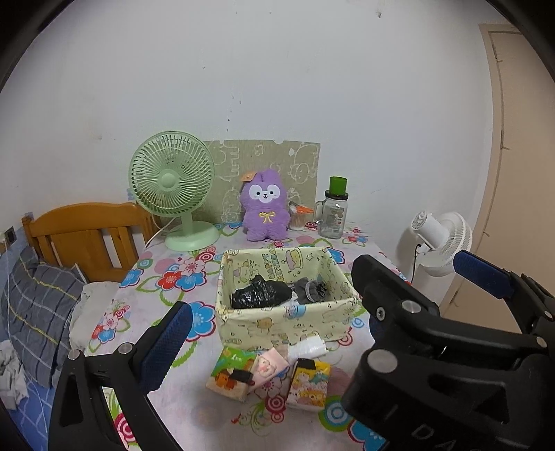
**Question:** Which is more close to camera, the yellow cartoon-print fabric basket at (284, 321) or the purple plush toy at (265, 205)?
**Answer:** yellow cartoon-print fabric basket

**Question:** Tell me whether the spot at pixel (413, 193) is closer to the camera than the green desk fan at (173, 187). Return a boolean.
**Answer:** False

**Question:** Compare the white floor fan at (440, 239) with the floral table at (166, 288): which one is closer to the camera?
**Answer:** floral table

